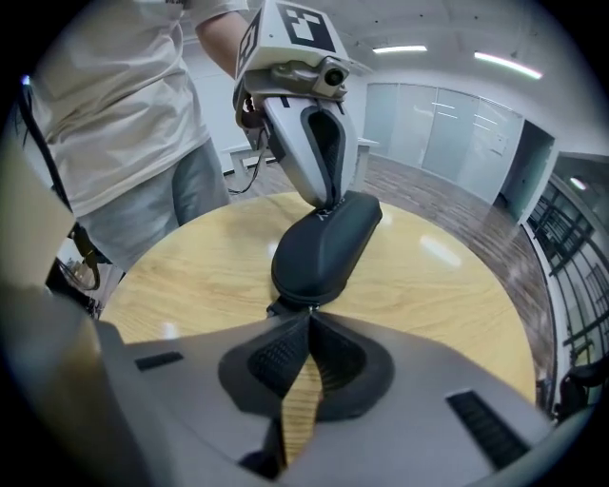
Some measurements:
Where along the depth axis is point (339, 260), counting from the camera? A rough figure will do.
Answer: About 11 centimetres.
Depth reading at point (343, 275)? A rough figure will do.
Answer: I'd say 11 centimetres.
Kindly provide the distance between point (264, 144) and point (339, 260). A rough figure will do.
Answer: It comes to 15 centimetres.
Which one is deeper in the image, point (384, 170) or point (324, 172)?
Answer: Point (384, 170), I'd say.
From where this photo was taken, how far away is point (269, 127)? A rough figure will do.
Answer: Approximately 10 centimetres.
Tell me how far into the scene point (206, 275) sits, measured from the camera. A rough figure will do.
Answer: I'd estimate 15 centimetres.
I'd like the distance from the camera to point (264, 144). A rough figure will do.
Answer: Roughly 15 centimetres.
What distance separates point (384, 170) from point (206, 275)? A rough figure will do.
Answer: 360 centimetres or so.
